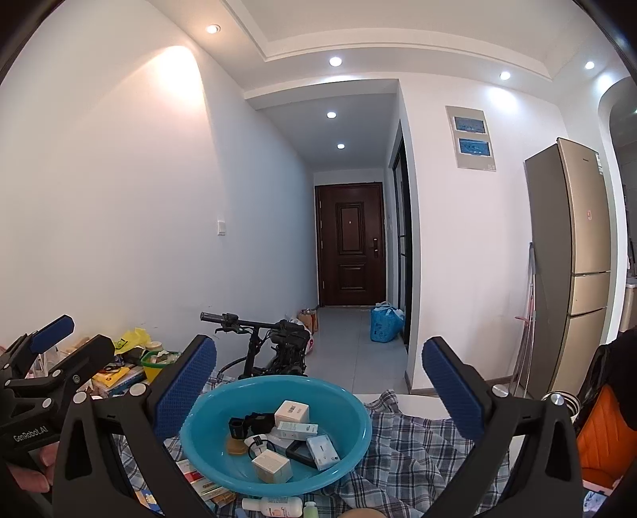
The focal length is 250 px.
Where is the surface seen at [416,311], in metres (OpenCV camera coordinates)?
(0.696, 0.318, 1.601)

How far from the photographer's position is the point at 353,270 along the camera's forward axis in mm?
4287

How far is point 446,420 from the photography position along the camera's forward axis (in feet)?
1.393

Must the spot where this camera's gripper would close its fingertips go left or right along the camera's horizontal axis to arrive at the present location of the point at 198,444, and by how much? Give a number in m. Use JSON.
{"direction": "left", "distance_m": 0.207}

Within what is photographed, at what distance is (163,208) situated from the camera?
0.973 m

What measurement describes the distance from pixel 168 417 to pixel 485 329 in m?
1.897

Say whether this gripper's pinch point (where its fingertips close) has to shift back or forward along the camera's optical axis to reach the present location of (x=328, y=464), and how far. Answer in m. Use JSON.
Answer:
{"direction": "forward", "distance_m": 0.186}

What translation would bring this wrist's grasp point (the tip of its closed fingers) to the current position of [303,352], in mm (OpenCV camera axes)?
(-101, 573, 1529)

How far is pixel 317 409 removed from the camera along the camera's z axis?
1.559 ft

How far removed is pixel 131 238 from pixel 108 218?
14.4cm

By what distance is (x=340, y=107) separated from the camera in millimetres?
1977

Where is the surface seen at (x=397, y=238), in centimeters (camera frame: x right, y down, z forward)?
(107.8, -37.7, 318.1)

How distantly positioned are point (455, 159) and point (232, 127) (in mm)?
1592

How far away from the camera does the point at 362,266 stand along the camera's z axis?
424.4cm

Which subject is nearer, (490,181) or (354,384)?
(490,181)

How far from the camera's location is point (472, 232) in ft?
4.562

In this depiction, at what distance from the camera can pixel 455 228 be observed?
1.416 metres

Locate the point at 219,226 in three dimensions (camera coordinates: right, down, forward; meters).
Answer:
(-0.624, -0.251, 1.459)

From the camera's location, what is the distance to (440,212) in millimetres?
1430

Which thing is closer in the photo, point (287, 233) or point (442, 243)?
point (442, 243)

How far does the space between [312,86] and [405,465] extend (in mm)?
2149

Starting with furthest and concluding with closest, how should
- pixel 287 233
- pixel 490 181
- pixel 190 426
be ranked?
pixel 287 233, pixel 490 181, pixel 190 426

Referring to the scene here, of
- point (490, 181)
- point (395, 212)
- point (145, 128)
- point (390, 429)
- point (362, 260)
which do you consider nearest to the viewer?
point (390, 429)

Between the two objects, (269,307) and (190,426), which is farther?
(269,307)

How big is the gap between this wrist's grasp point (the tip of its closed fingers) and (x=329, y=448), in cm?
36.7

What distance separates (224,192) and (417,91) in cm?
158.1

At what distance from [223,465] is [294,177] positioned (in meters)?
3.189
